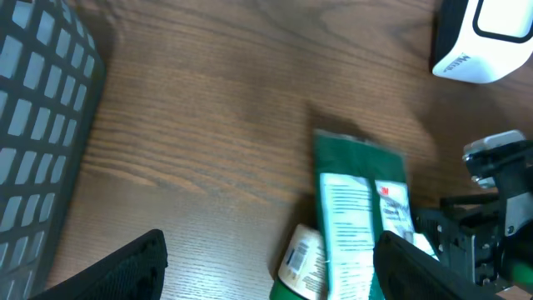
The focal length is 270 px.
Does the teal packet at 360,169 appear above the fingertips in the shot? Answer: yes
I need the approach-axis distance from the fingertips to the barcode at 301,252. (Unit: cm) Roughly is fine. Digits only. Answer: 12
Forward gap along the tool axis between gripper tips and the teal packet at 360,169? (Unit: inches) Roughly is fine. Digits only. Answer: 6
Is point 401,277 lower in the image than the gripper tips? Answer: yes
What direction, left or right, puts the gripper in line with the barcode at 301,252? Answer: right
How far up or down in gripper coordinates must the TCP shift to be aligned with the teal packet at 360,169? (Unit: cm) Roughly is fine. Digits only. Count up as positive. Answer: -5
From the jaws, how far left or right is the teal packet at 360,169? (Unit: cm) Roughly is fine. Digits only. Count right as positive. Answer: 8
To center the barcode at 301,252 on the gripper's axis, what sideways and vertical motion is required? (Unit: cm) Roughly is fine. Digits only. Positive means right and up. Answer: (3, -13)
